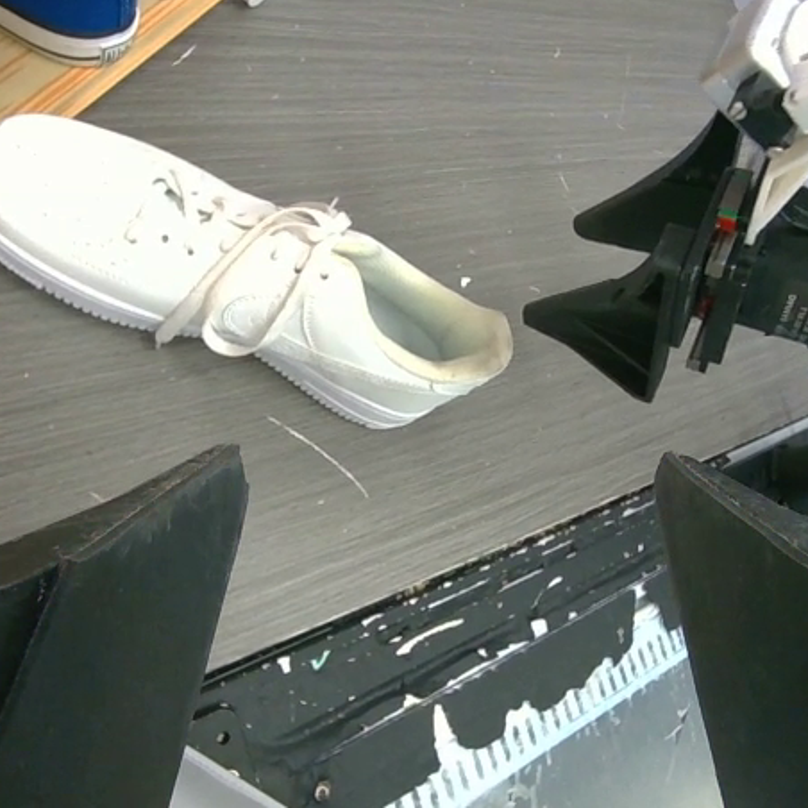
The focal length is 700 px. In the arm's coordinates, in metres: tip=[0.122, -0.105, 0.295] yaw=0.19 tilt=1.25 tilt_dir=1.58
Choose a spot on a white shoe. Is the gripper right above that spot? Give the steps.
White shoe: at (120, 227)
Where the gripper would land: (196, 552)
Offset right in the image: about -0.068 m
Offset up in the image: about 0.141 m
Image right, in the arm's axes = (cos(yaw), sin(yaw)) = (cos(0.19), sin(0.19)) = (0.982, 0.189)
Image up, in the arm's axes = (-sin(yaw), cos(yaw)) = (-0.189, 0.982)
Move = offset right * image right + offset up * image up = -0.068 * (0.982, 0.189) + 0.141 * (-0.189, 0.982) = (-0.093, 0.126) m
Target = tip + move = (0.122, -0.105) + (-0.093, 0.126) = (0.029, 0.021) m
Distance to move = sqrt((-0.093)^2 + 0.126^2) = 0.157 m
Lined up (within 0.02 m)? 0.157 >= 0.02, so no
